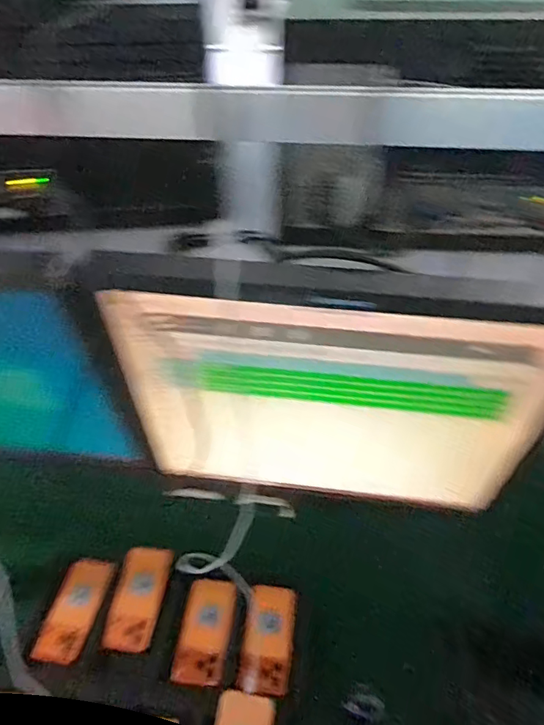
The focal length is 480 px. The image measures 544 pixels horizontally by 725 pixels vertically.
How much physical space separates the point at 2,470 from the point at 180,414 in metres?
0.56

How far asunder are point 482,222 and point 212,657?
2.447ft

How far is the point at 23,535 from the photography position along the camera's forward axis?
0.88 meters

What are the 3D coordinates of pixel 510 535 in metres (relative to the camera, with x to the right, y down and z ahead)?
(0.338, 0.245, 0.685)

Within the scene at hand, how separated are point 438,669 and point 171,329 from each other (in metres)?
0.66

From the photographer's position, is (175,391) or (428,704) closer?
(175,391)

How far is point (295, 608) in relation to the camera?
2.736ft

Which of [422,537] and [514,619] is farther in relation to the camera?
[422,537]

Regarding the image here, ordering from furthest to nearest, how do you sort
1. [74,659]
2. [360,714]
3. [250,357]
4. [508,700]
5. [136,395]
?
[74,659], [360,714], [508,700], [136,395], [250,357]

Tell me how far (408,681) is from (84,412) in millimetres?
671

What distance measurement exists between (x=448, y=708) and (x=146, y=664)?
1.549 feet

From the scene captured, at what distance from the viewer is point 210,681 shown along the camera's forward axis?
75.2 centimetres

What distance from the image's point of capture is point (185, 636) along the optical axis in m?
0.80

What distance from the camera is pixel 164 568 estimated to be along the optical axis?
86.9cm

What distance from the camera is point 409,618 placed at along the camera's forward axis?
2.452 ft

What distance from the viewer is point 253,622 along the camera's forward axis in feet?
2.70

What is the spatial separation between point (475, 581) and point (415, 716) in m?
0.20

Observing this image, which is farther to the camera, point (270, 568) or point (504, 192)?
point (270, 568)

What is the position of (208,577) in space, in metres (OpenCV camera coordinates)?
(-0.114, 0.389, 0.873)

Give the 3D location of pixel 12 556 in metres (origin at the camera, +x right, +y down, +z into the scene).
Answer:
(-0.469, 0.351, 0.875)

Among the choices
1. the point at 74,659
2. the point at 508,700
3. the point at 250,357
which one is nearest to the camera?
the point at 250,357

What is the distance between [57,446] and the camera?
86.8 centimetres

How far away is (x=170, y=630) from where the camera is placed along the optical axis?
32.59 inches
